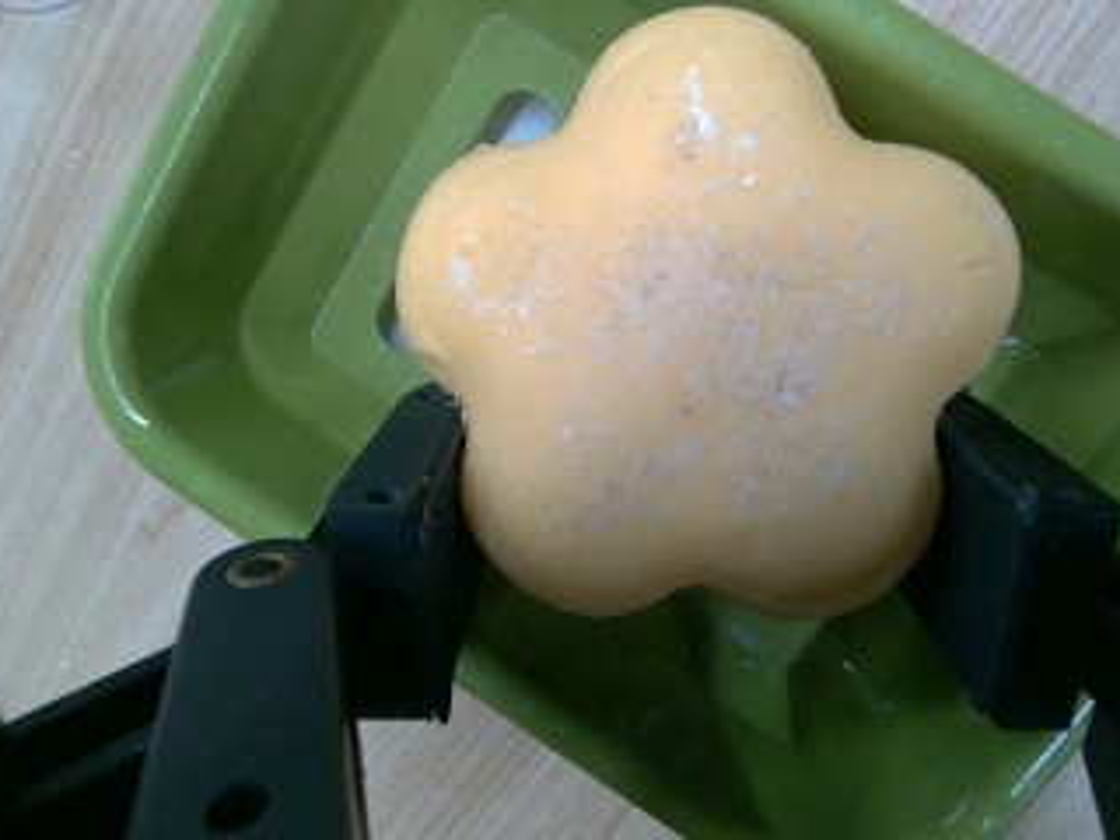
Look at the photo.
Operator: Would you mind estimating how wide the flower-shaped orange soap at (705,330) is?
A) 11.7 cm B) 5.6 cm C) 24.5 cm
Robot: B) 5.6 cm
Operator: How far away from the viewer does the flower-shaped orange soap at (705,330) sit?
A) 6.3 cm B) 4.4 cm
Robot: A) 6.3 cm
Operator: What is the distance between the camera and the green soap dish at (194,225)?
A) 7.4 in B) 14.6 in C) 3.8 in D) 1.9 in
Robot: C) 3.8 in
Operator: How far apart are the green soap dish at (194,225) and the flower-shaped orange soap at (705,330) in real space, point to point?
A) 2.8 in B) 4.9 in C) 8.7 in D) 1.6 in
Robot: A) 2.8 in
